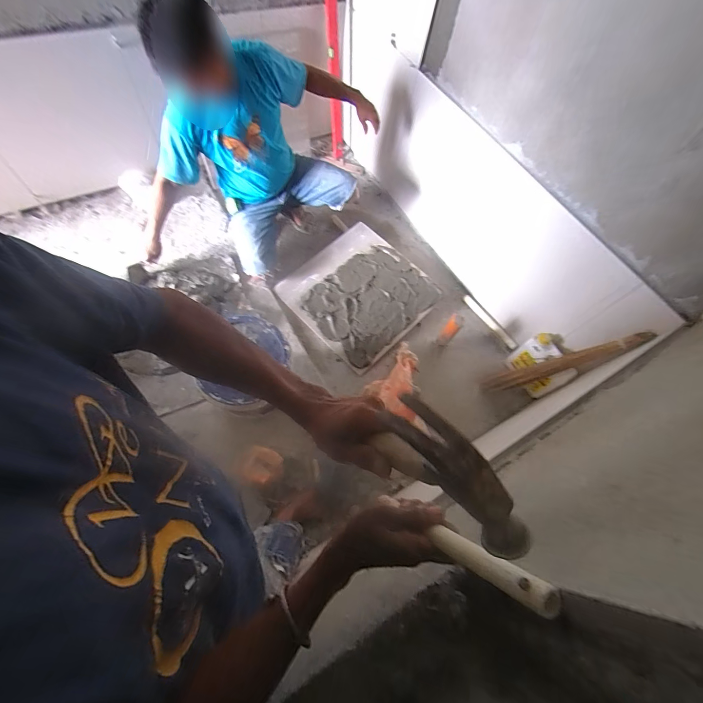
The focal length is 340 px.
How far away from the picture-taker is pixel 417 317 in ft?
4.94

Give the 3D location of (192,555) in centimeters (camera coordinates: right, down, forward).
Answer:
(-13.5, 17.3, 28.6)

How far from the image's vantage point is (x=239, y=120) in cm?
116.1

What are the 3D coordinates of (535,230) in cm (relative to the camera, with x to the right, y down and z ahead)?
(68.2, -45.0, 125.1)

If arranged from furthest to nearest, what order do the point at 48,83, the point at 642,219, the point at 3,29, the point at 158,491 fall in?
the point at 48,83 → the point at 3,29 → the point at 642,219 → the point at 158,491

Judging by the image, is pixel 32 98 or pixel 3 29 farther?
pixel 32 98

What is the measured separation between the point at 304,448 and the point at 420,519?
0.95m

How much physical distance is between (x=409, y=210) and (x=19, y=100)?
1846mm

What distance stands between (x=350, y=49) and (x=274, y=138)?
0.67 metres

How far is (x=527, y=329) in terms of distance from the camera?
4.654 feet

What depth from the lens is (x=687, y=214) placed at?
2.866ft

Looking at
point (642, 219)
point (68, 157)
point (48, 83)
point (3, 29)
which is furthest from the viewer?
point (68, 157)

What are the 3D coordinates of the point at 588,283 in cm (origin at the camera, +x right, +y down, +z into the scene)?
(81.1, -23.5, 115.2)

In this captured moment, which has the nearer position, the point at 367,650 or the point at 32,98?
the point at 367,650

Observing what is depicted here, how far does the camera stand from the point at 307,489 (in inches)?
45.29

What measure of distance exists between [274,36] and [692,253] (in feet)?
5.81

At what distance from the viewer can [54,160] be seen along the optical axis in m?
1.61

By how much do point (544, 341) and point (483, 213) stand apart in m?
0.61

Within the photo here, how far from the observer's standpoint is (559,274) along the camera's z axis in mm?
1235

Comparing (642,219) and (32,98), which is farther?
(32,98)

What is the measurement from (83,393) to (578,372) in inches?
56.20

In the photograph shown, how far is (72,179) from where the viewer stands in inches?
65.16

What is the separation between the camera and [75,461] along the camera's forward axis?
20.9 cm
